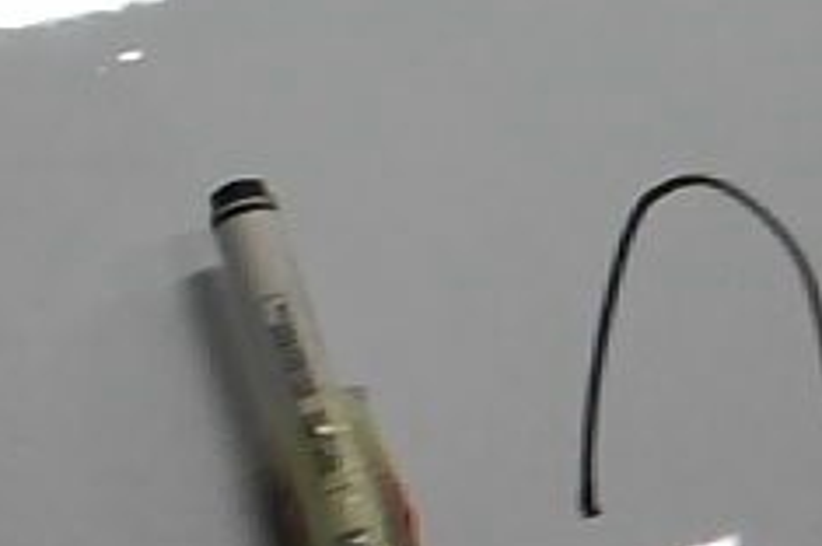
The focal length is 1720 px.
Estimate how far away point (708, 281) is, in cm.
44.7
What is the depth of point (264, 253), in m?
0.364
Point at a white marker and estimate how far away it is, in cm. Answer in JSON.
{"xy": [344, 488], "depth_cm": 34.4}
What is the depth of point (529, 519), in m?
0.391
